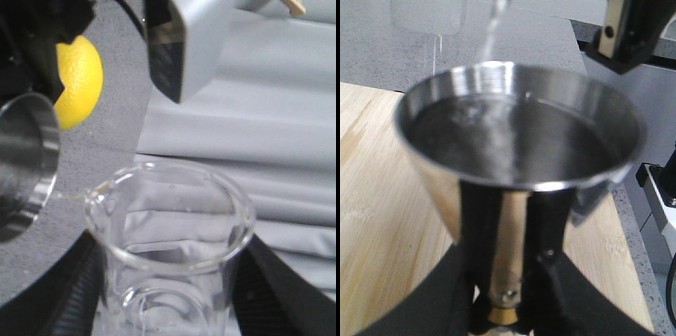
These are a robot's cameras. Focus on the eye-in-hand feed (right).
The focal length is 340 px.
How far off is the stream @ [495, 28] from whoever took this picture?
Depth: 54.6 centimetres.
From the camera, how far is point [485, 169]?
13.0 centimetres or so.
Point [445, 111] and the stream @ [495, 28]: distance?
My estimate is 46.2 centimetres.
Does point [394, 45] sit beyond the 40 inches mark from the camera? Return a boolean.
False
